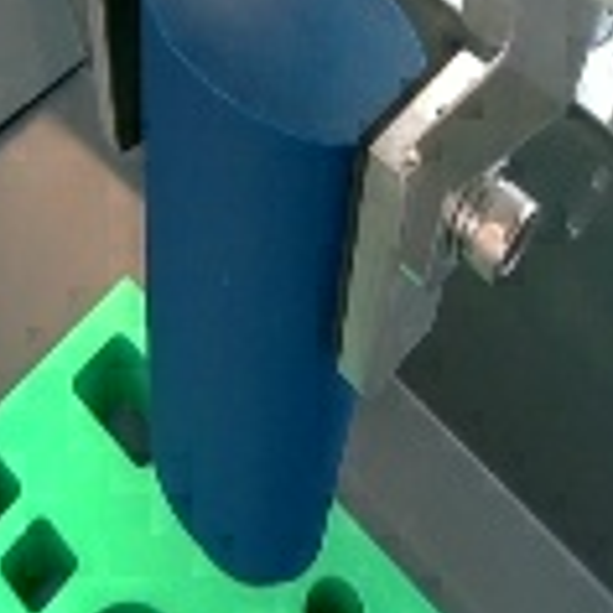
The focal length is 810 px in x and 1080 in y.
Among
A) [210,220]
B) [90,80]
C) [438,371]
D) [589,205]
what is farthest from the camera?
[90,80]

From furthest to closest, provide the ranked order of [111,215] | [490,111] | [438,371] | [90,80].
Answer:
[90,80] > [111,215] > [438,371] > [490,111]

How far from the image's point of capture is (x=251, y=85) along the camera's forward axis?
0.122 metres

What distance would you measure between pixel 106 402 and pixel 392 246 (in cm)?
33.3

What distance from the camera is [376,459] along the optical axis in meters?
0.447

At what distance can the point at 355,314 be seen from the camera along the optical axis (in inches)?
5.31

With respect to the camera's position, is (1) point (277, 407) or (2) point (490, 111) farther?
(1) point (277, 407)

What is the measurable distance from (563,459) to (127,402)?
230 mm

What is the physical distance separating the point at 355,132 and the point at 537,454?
0.340 m

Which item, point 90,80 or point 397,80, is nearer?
point 397,80

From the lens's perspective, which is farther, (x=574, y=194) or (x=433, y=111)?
(x=574, y=194)

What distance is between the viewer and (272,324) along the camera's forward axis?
0.141 m

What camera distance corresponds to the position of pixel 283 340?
14.3 centimetres

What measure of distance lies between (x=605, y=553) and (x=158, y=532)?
0.229m

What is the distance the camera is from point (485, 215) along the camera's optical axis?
0.116 metres

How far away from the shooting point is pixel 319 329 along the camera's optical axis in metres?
0.144

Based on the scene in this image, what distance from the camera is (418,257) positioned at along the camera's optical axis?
4.77 inches

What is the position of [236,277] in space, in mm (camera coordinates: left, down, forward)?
(12, -4, 136)

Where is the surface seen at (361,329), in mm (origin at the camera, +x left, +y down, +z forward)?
(-9, 3, 135)

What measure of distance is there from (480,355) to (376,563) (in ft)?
0.372

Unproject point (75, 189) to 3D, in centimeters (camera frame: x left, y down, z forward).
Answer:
(14.6, -5.5, 50.4)

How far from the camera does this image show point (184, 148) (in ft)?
0.425

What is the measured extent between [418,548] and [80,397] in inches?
7.26
